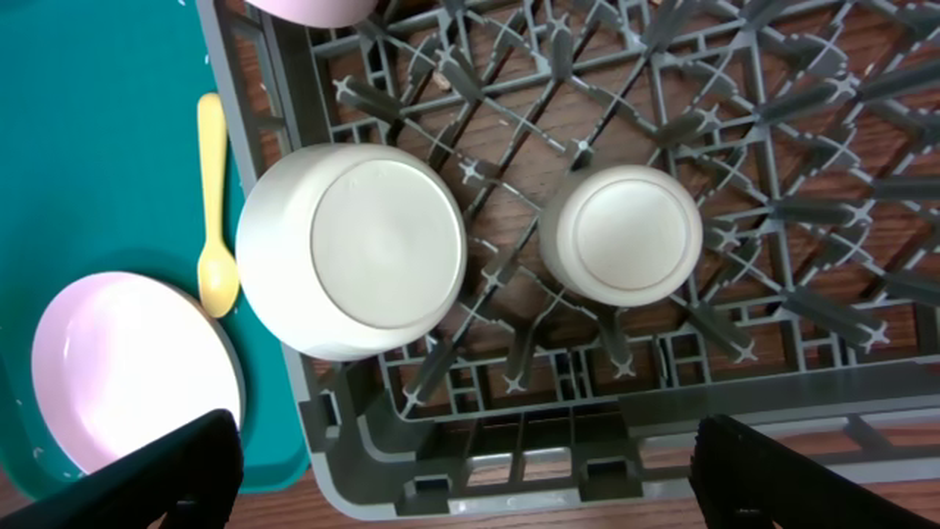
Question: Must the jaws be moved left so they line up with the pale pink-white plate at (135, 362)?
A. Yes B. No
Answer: A. Yes

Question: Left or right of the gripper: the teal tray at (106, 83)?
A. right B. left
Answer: B. left

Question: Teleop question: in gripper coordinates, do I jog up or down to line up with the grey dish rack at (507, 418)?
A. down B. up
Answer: A. down

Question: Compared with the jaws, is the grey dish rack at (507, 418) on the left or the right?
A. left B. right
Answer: B. right

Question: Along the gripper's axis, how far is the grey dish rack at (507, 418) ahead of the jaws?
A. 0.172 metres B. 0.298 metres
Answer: A. 0.172 metres

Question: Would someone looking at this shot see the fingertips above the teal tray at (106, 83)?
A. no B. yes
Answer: A. no

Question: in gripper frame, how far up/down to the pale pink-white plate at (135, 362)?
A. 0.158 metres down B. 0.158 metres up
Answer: A. 0.158 metres down

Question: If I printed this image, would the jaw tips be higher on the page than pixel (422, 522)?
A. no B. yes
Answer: B. yes

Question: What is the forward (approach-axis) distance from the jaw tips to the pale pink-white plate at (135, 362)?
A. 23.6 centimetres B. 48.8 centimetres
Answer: A. 23.6 centimetres

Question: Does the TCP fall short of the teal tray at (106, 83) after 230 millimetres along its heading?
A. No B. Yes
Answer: B. Yes

